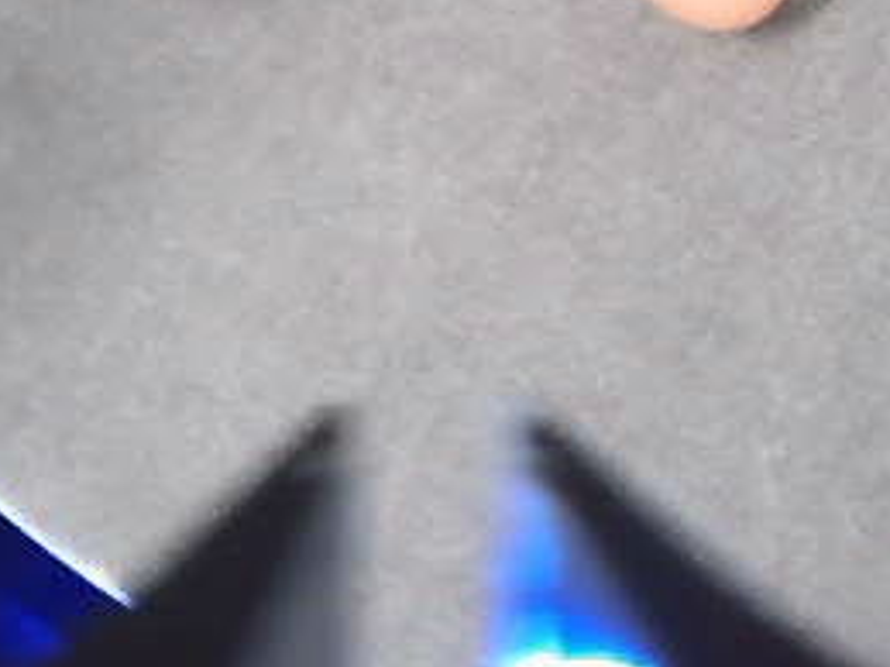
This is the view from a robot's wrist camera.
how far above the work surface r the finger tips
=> 7.8 inches
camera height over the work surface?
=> 13.1 inches
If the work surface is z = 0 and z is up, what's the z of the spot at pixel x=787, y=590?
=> 0.0 inches
